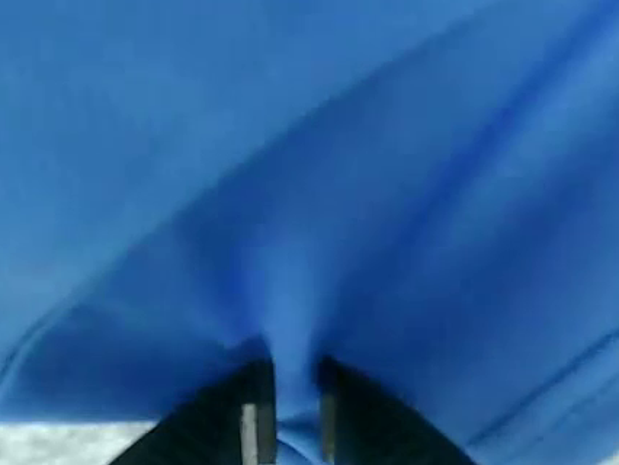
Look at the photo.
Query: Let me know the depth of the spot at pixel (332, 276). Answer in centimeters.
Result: 11.6 centimeters
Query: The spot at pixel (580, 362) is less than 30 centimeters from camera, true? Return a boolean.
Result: true
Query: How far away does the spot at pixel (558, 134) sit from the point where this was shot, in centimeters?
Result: 11.1 centimeters
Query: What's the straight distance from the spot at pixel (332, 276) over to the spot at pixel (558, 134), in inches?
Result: 1.8 inches
